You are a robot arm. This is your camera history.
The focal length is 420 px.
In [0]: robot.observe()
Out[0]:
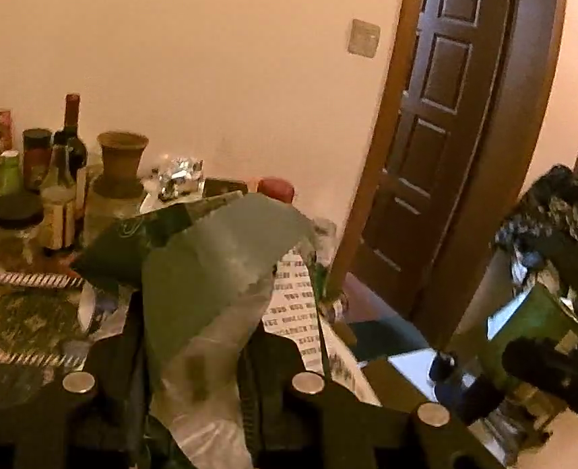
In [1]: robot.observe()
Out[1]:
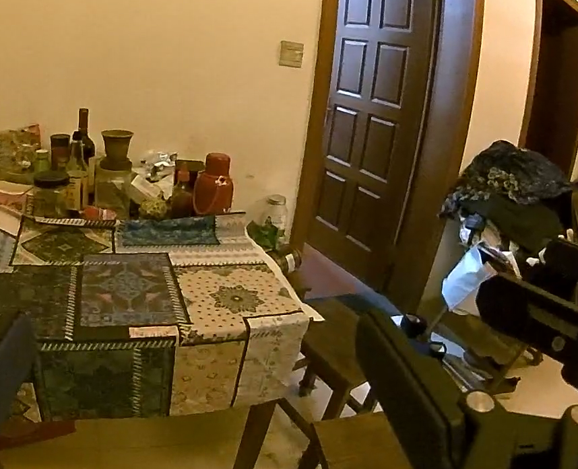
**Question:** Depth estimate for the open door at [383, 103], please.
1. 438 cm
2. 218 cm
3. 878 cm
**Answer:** 2.

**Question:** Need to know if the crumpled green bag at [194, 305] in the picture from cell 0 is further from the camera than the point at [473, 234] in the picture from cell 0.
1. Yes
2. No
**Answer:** 2.

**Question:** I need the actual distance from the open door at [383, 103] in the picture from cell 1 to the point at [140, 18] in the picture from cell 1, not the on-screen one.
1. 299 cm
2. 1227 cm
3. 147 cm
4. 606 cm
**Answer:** 3.

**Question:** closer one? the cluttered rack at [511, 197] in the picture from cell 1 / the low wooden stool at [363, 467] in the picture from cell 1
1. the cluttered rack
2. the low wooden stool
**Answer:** 2.

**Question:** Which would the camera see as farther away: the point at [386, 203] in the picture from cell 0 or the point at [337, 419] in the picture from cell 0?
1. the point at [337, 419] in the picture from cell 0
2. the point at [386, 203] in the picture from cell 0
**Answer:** 2.

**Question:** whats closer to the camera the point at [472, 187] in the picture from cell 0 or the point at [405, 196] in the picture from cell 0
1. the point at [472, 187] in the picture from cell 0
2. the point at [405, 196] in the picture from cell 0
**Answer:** 1.

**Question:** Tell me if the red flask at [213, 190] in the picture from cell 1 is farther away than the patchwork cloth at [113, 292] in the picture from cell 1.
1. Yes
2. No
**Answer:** 1.

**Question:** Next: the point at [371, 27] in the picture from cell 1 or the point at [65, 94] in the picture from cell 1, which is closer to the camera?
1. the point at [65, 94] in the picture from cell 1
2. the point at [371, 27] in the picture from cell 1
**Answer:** 1.

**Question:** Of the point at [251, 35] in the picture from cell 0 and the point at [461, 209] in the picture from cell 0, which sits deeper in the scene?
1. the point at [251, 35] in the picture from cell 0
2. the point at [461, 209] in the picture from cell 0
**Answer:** 2.

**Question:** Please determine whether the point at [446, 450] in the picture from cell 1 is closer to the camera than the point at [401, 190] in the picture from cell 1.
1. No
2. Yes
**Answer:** 2.

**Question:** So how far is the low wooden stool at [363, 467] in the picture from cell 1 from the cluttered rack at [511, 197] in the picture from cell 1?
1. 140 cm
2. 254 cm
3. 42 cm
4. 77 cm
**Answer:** 1.

